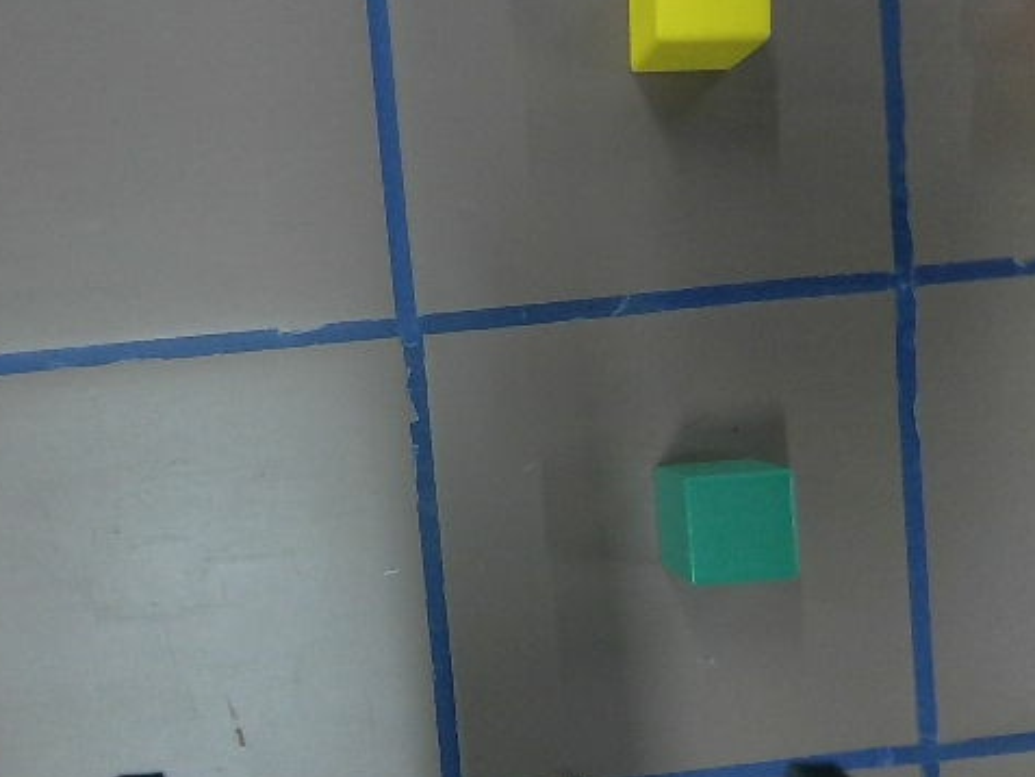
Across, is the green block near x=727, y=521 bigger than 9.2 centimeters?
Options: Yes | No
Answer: No
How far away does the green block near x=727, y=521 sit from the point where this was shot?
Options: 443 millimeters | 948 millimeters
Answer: 443 millimeters
